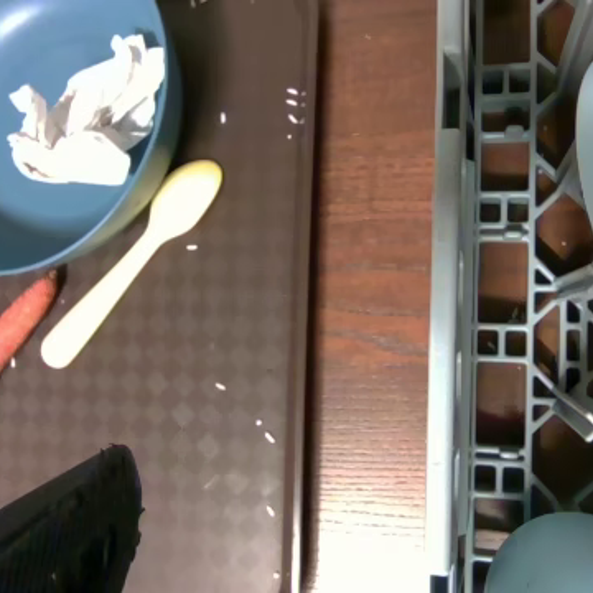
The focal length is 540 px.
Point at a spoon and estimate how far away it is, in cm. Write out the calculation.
Location: (186, 191)
Edge pixels: (54, 367), (211, 162)
Span in pixels = sqrt((211 - 54)**2 + (367 - 162)**2) = 258 px
Real span ~ 15.9 cm
Distance from the camera = focal length * real span / span in pixels = 540 * 15.9 / 258 = 33.3 cm
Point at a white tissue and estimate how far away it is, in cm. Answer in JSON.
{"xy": [73, 140], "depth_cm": 29.7}
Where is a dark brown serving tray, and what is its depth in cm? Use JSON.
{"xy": [180, 387], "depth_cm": 31.5}
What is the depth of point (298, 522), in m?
0.29
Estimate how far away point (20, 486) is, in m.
0.33
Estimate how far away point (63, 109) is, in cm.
29.9
